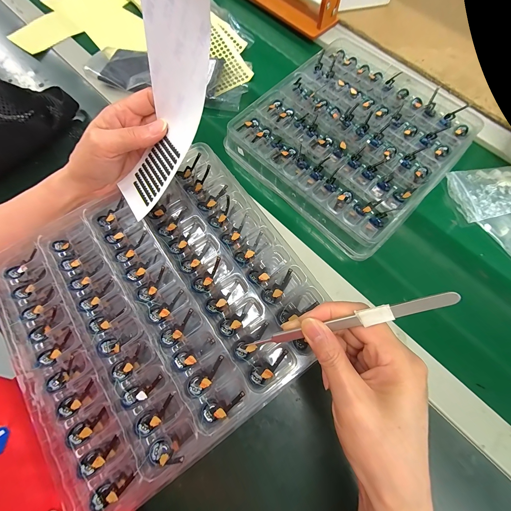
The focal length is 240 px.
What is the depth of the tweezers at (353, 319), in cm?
17.0
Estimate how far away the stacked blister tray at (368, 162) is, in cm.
33.5
